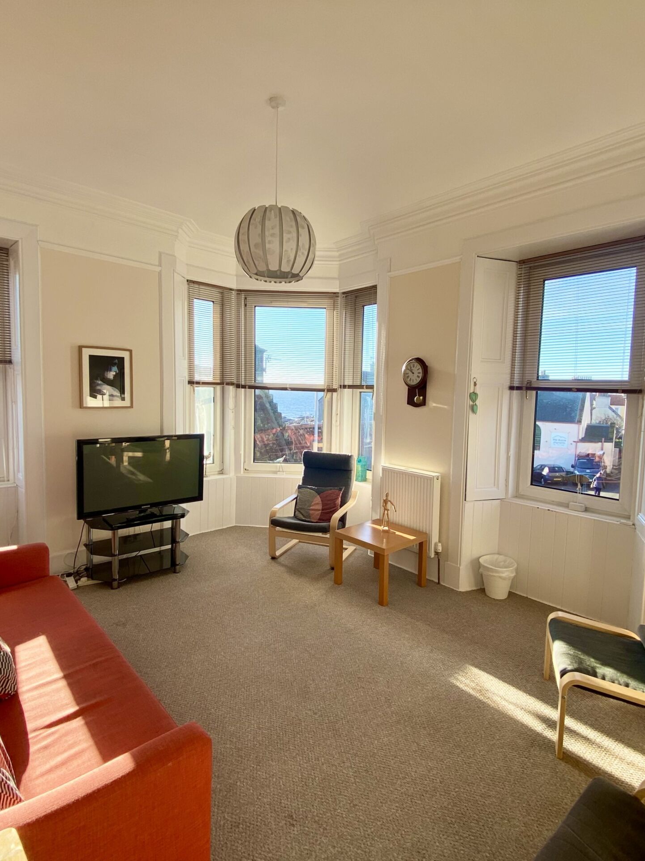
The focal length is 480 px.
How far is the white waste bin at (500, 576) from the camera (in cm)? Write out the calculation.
Endpoints: (497, 553), (497, 599)
Actual size ≈ 33.0 cm
Apparent size = 599 - 553 = 46 px
Depth = focal length * actual size / apparent size = 480 * 33.0 / 46 = 344.3 cm
